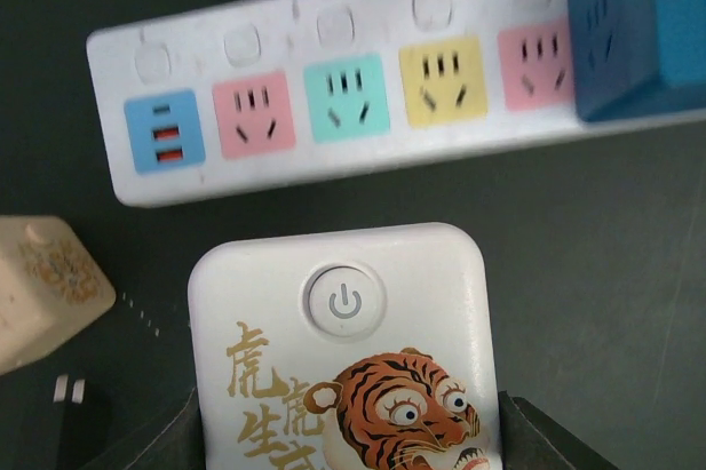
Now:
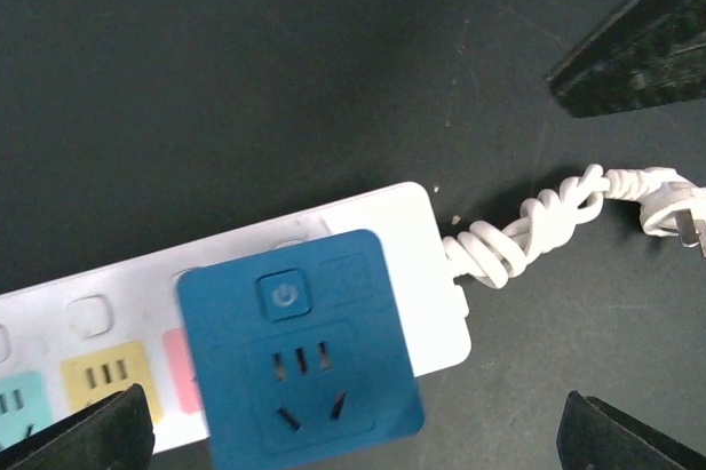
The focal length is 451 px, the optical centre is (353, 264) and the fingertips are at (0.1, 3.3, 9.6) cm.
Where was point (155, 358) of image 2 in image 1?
[487, 54]
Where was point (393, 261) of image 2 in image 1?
out of view
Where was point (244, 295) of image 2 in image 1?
out of view
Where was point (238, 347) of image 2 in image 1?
out of view
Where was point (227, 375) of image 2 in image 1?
out of view
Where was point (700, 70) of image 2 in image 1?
out of view
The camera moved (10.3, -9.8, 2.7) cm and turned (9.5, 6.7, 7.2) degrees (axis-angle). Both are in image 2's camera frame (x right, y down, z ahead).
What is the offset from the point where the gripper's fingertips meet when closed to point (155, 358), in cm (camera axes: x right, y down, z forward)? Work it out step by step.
In image 1: (487, 54)
Lens distortion: small
Corrected for the turn = (487, 54) rotated by (-9.5, -6.7, -7.2) degrees = (405, 132)
Parallax in x = 405 - 155 = 250 px
Pixels from centre = 405 - 353 = 52 px
Depth = (focal length · move right - pixels from centre · move ahead) / parallax = (451 · 10.3 - 52 · 2.7) / 250 = (4645.3 - 140.4) / 250 = 4504.9 / 250 = 18.0 cm
Right of the camera = (x - centre x) · depth / focal length = (155 - 353) · 18.0 / 451 = -7.9 cm
Down from the camera = (y - centre y) · depth / focal length = (358 - 264) · 18.0 / 451 = 3.8 cm
Offset = (right, down, depth) - fingertips = (-7.9, 3.8, 18.0) - (0.1, 3.3, 9.6) = (-8.0, 0.5, 8.4) cm
Is that point where the fingertips would close? no
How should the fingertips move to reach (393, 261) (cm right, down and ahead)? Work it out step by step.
In image 1: out of view, so can't triangulate
Estimated depth ≈ 18.2 cm
Right of the camera = (x - centre x) · depth / focal length = (393 - 353) · 18.2 / 451 = 1.6 cm
Down from the camera = (y - centre y) · depth / focal length = (261 - 264) · 18.2 / 451 = -0.1 cm
Offset = (right, down, depth) - fingertips = (1.6, -0.1, 18.2) - (0.1, 3.3, 9.6) = (1.5, -3.4, 8.6) cm
Is that point where the fingertips would close? no
